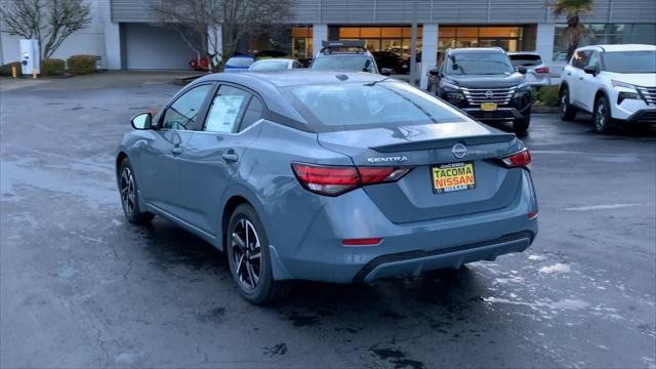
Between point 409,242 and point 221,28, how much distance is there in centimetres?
2821

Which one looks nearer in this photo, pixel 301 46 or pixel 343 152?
pixel 343 152

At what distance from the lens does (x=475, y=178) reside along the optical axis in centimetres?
428

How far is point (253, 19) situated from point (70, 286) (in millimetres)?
26142

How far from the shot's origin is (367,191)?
3.95m

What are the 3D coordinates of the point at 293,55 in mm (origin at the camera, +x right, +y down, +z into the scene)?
(-2115, -7922, 40594)

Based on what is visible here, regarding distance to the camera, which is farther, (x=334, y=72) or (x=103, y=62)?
(x=103, y=62)

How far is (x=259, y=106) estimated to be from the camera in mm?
4812

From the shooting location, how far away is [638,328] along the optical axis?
435 centimetres

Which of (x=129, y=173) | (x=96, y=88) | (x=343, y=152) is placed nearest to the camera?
(x=343, y=152)

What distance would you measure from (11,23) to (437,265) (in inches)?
1570

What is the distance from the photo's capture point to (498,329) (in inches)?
169

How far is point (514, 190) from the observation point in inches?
176

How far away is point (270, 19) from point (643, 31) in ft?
67.8

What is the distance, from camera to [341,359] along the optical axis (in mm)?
3893

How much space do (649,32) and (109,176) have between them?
3474cm

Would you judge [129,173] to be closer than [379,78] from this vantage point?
No

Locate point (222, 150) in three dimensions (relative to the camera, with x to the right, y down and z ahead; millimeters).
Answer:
(-780, -255, 4891)

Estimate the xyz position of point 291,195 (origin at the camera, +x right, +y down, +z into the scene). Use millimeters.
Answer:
(-227, 67, 4113)

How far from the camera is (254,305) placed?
15.4 feet

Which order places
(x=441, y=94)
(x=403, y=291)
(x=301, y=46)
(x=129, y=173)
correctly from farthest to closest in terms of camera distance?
(x=301, y=46) > (x=441, y=94) > (x=129, y=173) > (x=403, y=291)

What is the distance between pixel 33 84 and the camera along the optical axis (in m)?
30.3

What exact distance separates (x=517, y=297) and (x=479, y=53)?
10985mm
